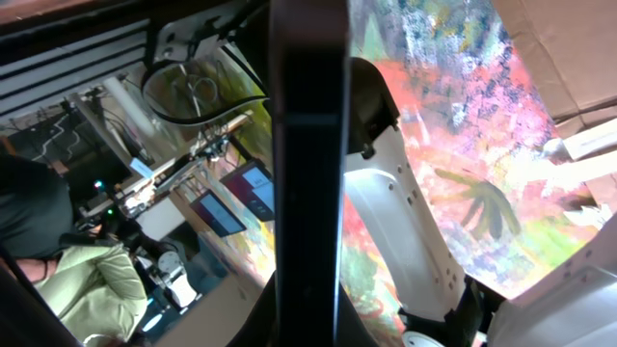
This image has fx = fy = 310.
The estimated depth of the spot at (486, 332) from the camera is 32 cm.
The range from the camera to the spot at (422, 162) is 102 cm.
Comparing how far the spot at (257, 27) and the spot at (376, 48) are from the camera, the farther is the spot at (376, 48).
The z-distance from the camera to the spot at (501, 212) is 91 cm.
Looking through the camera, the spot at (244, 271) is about 379 cm away.
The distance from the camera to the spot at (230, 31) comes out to 25 cm.
